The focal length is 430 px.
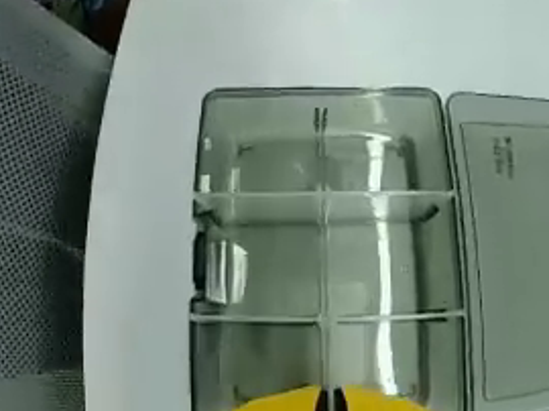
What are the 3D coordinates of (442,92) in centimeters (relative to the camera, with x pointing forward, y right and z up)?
(24.5, 10.3, 7.0)

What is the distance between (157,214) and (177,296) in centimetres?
4.7

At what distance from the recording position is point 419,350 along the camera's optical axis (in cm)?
20.4

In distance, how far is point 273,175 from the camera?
23.6 cm

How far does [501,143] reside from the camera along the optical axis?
0.651 feet

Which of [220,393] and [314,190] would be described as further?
[314,190]

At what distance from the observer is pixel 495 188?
194mm

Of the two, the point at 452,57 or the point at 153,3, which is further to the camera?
the point at 153,3

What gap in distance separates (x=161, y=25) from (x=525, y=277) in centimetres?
27.3

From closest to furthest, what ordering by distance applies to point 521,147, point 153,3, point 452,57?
point 521,147, point 452,57, point 153,3

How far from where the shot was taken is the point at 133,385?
0.693ft

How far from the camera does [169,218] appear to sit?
235mm

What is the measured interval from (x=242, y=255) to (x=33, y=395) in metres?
0.169

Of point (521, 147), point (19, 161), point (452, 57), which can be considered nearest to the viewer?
point (521, 147)

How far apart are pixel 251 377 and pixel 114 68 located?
21.2 cm

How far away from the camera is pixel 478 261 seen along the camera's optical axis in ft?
0.599

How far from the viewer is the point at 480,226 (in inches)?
7.45

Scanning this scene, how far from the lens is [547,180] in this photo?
194 millimetres

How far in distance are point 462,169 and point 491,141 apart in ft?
0.082

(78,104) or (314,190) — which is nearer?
(314,190)

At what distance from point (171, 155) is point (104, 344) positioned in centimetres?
11.5

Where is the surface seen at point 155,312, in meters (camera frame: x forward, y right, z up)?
(0.221, -0.065, -0.057)

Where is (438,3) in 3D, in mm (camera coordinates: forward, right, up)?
(265, 114, 144)
